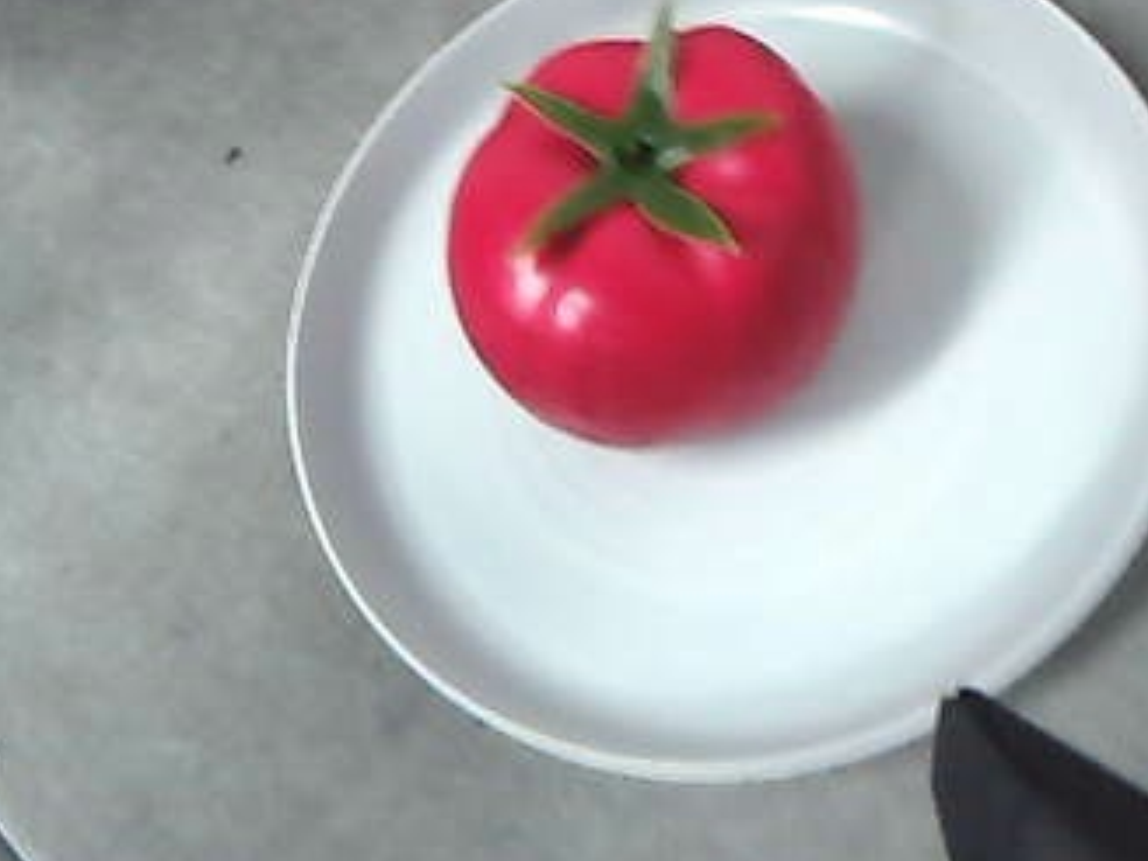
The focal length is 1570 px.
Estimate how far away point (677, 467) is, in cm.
32.7
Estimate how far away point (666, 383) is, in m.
0.284
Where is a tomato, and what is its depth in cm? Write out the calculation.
Position in the image: (656, 211)
Endpoints: (460, 308), (849, 160)
Size in the image = √((849 − 460)² + (308 − 160)²) = 416 px
Physical size ≈ 7.6 cm
Depth = focal length × physical size / size in the image = 1570 × 7.6 / 416 = 28.7 cm
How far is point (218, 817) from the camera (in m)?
0.340
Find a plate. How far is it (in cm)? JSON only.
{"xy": [757, 600], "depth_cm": 31.1}
